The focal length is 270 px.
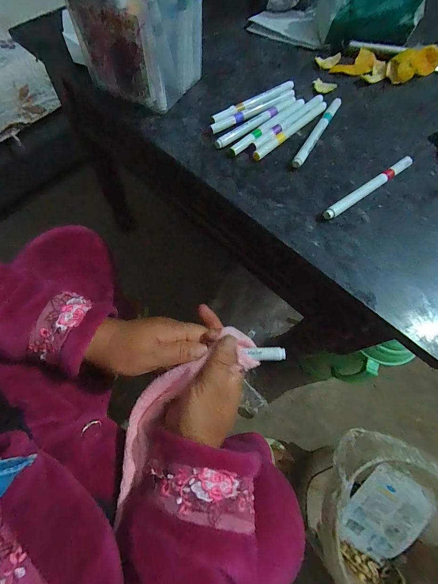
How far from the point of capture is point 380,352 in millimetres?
547

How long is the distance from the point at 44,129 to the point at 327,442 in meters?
1.238

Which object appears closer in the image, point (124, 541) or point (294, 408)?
point (124, 541)

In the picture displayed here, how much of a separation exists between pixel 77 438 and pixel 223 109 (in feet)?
1.388

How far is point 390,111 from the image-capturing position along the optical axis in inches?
14.63

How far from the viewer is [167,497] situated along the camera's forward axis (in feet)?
0.767

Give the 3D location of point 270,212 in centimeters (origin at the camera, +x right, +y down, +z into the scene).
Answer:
(5.5, -9.1, 30.0)

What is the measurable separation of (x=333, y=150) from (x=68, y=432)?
43.6 centimetres

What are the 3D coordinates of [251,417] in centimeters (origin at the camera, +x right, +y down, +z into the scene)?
(8.1, 33.3, 76.1)

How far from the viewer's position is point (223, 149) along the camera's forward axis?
0.323m

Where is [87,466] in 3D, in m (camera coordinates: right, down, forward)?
(-0.128, 0.166, 0.262)

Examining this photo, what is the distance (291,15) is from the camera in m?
0.462

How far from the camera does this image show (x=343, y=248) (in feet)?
0.940

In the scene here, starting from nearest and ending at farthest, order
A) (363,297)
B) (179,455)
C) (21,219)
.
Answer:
(179,455), (363,297), (21,219)

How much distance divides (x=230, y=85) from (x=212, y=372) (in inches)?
15.57

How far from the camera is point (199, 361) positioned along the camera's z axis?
27.5cm

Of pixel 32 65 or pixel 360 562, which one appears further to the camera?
pixel 32 65

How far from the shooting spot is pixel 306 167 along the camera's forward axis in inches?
12.75

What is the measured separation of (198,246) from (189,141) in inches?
29.01

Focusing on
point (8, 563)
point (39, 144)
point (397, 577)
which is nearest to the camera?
point (8, 563)

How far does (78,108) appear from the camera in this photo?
1.469 ft

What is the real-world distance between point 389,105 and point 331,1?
187 mm

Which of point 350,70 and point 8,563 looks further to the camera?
point 350,70
